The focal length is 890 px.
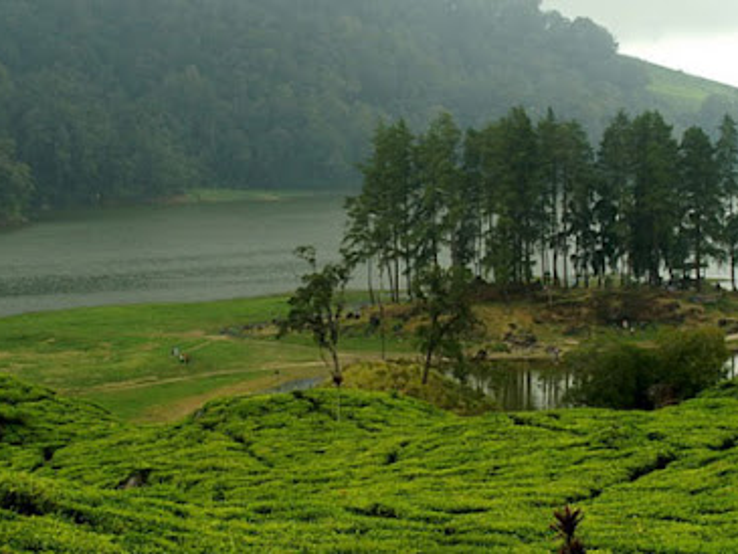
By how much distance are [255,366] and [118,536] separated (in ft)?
165

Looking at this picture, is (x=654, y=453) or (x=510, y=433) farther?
(x=510, y=433)

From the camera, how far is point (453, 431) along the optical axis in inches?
1405

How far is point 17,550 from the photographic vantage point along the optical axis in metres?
16.5

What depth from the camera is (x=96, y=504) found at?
20597mm

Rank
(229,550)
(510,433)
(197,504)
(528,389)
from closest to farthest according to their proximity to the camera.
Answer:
1. (229,550)
2. (197,504)
3. (510,433)
4. (528,389)

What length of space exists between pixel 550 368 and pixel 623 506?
4638cm

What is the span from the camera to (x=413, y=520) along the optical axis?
2174cm

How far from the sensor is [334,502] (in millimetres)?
23917

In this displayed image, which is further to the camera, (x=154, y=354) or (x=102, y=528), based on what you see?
(x=154, y=354)

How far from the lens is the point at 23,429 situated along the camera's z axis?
40665 millimetres

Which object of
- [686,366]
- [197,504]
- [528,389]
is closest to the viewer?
[197,504]

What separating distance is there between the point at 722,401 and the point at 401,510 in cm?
2118

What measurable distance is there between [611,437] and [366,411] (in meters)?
15.7

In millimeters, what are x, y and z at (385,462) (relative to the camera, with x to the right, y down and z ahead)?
(583, 6643, 31808)

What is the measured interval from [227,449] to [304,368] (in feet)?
105

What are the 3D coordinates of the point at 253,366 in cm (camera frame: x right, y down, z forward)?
(-893, 698, 6878)

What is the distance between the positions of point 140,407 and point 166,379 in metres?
8.08

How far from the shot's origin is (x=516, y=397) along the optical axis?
196ft

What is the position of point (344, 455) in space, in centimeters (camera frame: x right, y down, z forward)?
(-93, 684, 3389)

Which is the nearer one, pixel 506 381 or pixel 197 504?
pixel 197 504

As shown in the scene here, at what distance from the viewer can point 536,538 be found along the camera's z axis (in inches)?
774

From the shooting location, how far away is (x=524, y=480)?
26.3 m
